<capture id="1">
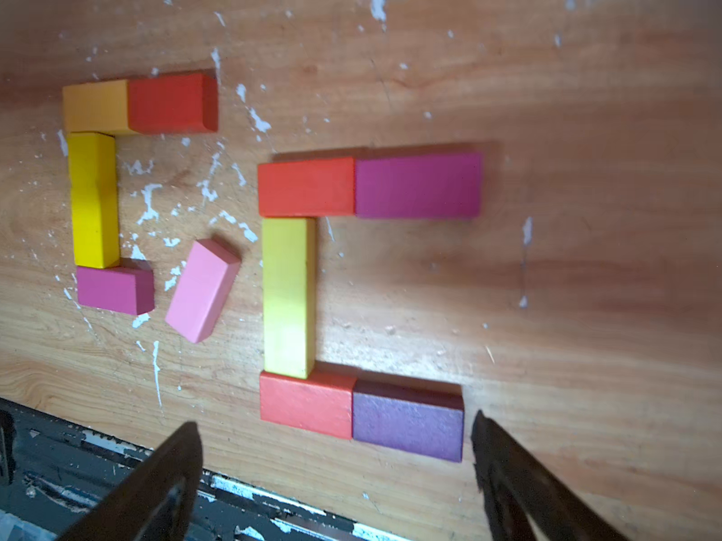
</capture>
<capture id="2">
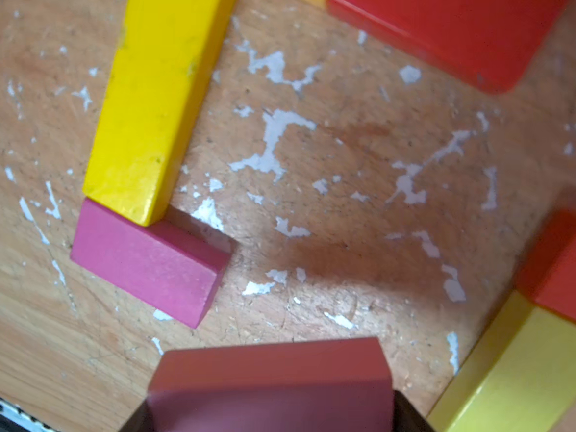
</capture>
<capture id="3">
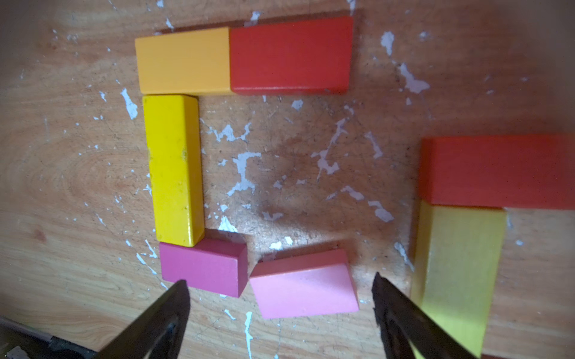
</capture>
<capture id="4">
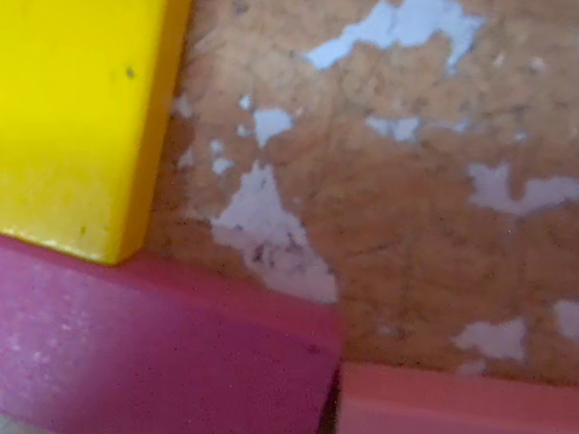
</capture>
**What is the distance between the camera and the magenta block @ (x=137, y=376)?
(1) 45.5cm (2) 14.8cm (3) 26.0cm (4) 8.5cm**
(4)

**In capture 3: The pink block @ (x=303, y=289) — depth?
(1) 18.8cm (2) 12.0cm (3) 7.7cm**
(2)

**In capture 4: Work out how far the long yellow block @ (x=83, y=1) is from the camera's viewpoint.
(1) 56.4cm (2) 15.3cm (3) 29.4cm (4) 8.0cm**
(4)

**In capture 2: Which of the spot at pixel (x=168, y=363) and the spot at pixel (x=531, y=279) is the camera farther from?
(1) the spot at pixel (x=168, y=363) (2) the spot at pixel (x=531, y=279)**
(2)

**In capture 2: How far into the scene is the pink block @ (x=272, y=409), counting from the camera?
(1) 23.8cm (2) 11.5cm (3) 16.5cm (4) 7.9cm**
(4)

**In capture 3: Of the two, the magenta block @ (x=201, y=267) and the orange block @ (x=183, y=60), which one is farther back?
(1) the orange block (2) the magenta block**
(2)

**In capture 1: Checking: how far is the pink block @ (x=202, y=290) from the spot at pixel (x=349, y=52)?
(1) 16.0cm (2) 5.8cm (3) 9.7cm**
(1)

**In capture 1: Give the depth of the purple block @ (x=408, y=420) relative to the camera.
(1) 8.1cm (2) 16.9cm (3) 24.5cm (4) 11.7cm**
(2)

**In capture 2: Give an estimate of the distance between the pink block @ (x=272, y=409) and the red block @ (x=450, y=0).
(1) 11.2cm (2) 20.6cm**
(1)

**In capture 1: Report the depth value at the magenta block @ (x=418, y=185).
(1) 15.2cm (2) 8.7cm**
(1)

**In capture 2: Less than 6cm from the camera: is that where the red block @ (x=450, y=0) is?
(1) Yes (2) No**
(2)

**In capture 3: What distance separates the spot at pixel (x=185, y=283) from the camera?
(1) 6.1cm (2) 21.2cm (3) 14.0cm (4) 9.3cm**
(4)

